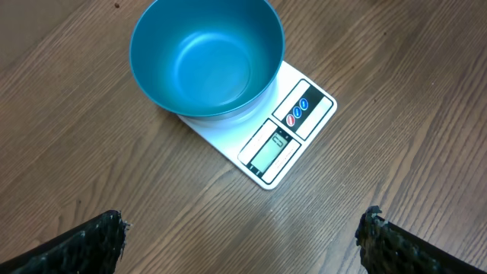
[request] What's the depth to the blue button near (x=303, y=102)?
A: 512 mm
B: 804 mm
C: 326 mm
D: 1262 mm
[reply] C
[request] If the jaws kept going straight ahead, would they pass within 50 mm of the blue button near (x=303, y=102)?
A: Yes
B: No
[reply] B
[request] how far forward must the claw go to be level with the white scale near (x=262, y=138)
A: 670 mm
B: 457 mm
C: 213 mm
D: 312 mm
[reply] C
[request] need to line the fingers up with the white scale, which way, left or right?
A: right
B: left
[reply] A
